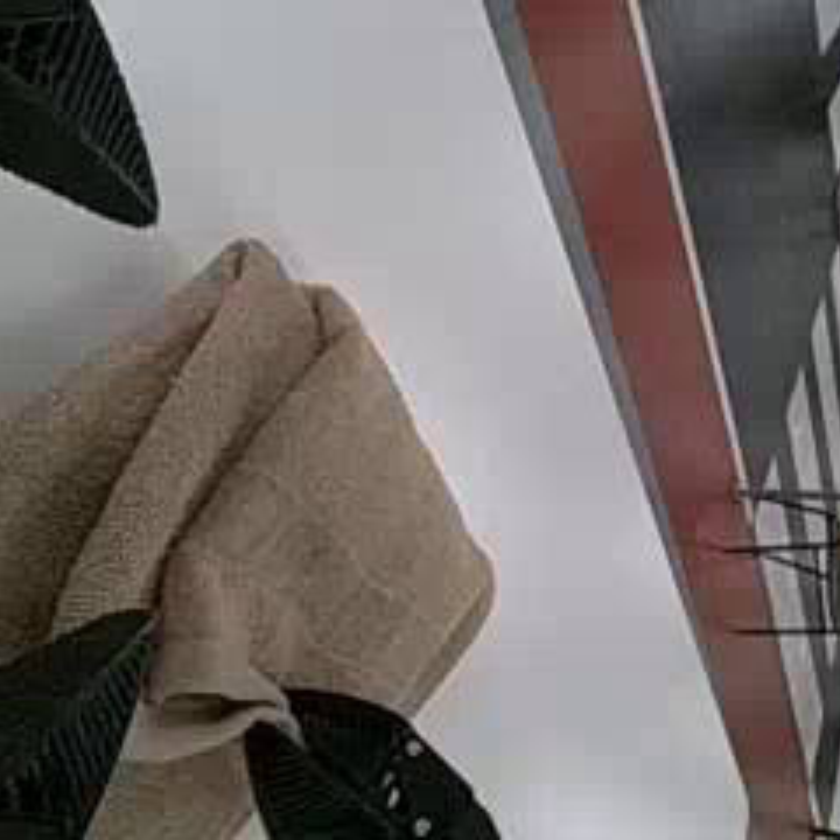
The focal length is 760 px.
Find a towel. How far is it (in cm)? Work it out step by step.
Location: (208, 488)
Edges: (11, 418), (247, 731)
Size in the image = √((247 − 11)² + (731 − 418)²) = 392 px
True size ≈ 12.3 cm
Distance from the camera = focal length × true size / size in the image = 760 × 12.3 / 392 = 23.8 cm
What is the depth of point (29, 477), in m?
0.214
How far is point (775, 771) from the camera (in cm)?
395.4
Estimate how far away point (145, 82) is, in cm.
26.0
